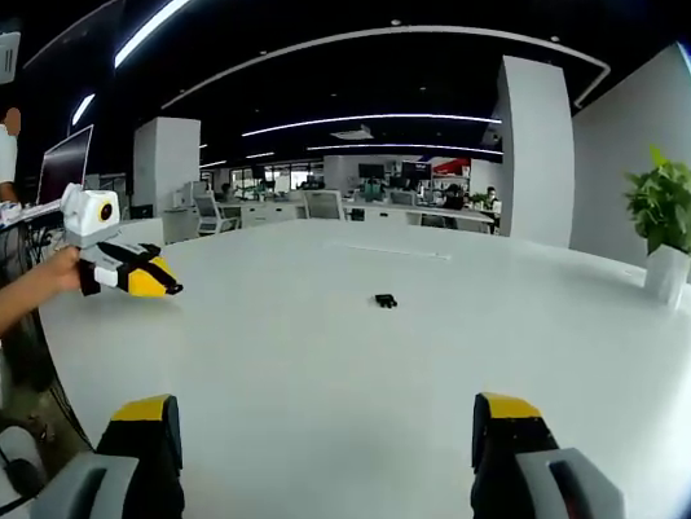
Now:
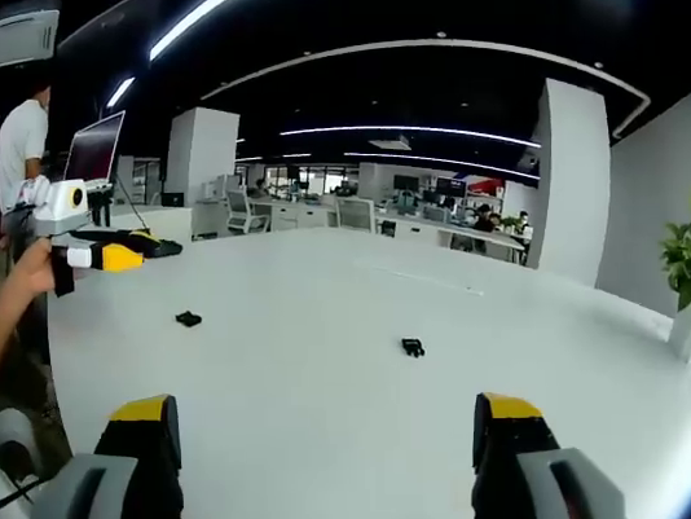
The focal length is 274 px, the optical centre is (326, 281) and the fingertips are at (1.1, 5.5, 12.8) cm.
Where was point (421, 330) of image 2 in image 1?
[394, 290]
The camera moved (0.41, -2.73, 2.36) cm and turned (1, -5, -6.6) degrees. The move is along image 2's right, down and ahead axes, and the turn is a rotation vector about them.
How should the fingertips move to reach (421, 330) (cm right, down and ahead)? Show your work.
Same point in image 1: (394, 290)
Lens distortion: too large to triangulate
Depth ≈ 33.1 cm
Right of the camera ≈ 12.1 cm
Down from the camera ≈ 6.3 cm
From the fingertips = (right, down, depth) − fingertips = (12.1, 6.3, 33.1) − (1.1, 5.5, 12.8) = (11.0, 0.8, 20.3) cm
Would closing now pinch that exact spot? no
